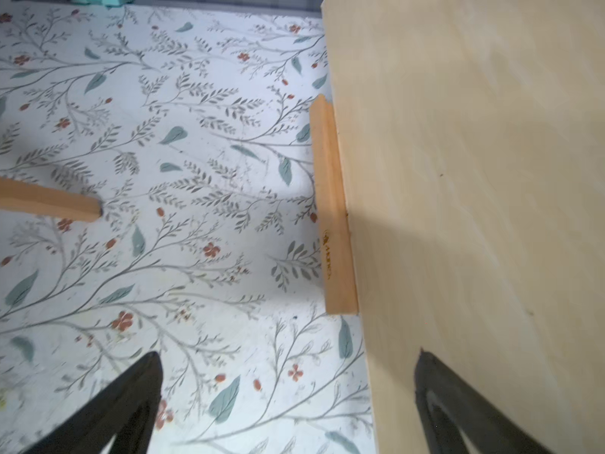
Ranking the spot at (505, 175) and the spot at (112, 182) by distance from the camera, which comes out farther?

The spot at (112, 182).

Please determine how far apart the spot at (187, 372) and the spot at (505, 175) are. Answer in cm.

24.9cm.

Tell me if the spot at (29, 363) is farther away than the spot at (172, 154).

No.

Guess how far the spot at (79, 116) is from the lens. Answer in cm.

27.0cm.

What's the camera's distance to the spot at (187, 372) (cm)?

20.9cm.

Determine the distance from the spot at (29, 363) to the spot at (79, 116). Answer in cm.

23.1cm.

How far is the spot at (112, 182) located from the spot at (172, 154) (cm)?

6.4cm.

